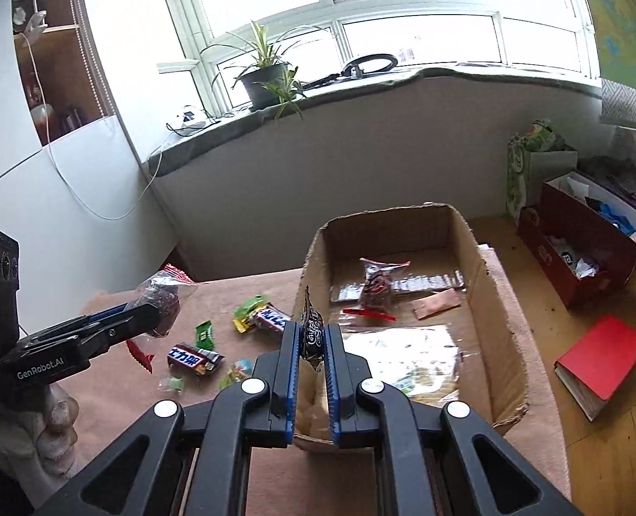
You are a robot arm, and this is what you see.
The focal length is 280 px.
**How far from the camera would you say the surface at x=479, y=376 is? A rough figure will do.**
8 in

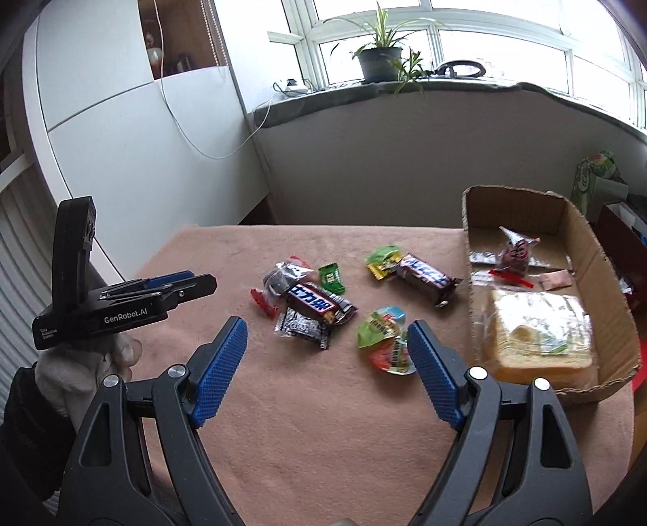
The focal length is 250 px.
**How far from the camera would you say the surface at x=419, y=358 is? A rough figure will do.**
4 in

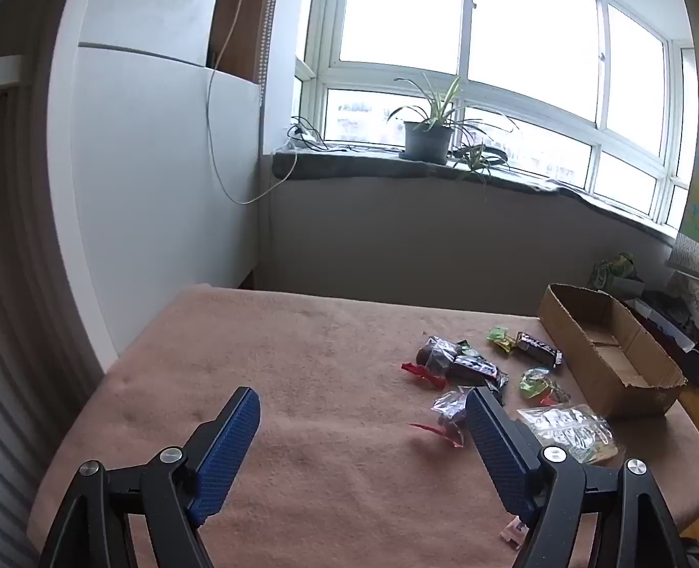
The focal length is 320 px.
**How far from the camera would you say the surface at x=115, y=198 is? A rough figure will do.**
12 in

